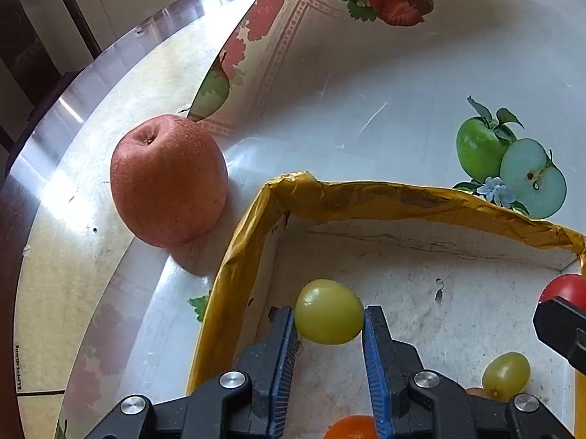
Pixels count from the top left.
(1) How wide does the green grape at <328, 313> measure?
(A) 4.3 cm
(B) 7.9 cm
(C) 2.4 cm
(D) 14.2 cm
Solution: C
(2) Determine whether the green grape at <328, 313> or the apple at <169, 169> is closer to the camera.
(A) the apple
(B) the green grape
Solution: B
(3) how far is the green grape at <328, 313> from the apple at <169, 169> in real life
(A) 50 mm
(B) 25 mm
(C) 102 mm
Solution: C
